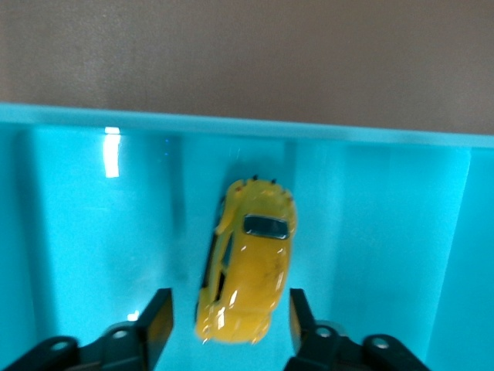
Question: According to the camera on the gripper, do we move up or down to point at the teal bin at <386, 233>?
Answer: up

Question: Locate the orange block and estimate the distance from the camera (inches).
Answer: I don't see any orange block in this image.

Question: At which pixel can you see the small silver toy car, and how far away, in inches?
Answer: I can't answer that: there isn't a small silver toy car in the photo.

Question: Are my fingertips within 2 in of the yellow beetle car at <248, 263>?
Answer: yep

